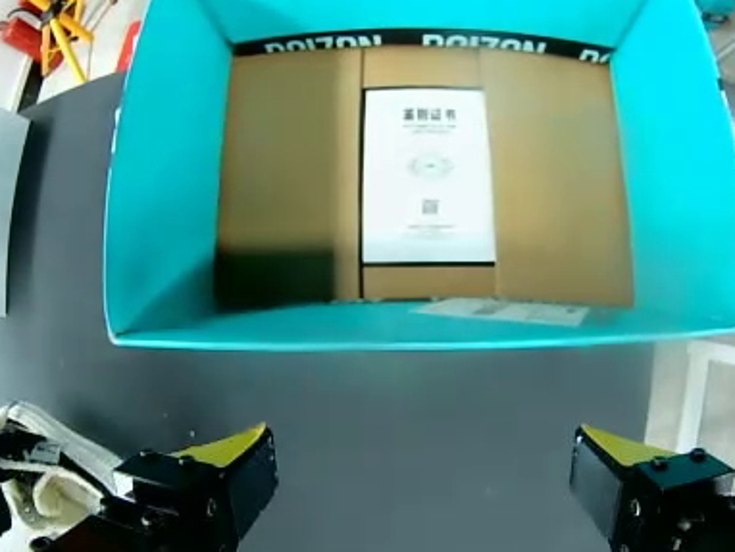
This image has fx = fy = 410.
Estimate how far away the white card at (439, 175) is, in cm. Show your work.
Real size ≈ 11.3 cm
Endpoints: (362, 175), (491, 175)
Apparent size = 491 - 362 = 129 px
Distance from the camera = focal length × real size / apparent size = 410 × 11.3 / 129 = 35.9 cm
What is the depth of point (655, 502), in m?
0.067
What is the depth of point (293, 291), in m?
0.342
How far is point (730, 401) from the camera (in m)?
1.084
